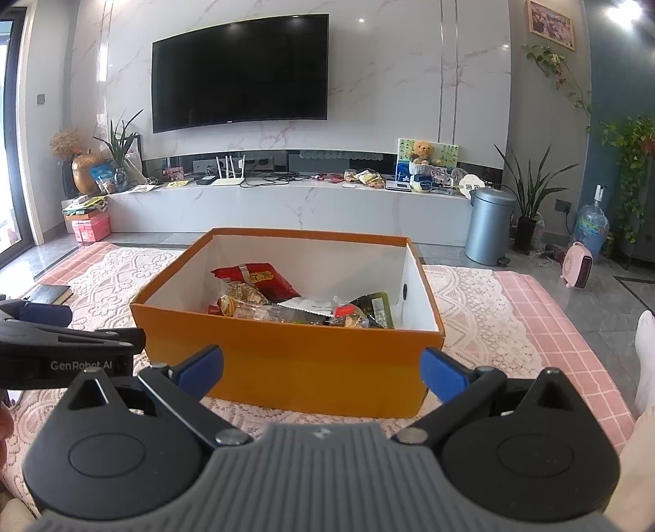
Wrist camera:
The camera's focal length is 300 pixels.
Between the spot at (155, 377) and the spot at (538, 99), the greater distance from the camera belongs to the spot at (538, 99).
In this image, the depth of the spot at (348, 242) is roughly 0.419 m.
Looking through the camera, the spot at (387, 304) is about 0.415 m away.
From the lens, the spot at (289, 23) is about 1.303 m away.
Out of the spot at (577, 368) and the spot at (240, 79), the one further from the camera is the spot at (240, 79).
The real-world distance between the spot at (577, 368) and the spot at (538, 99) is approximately 2.013 m.
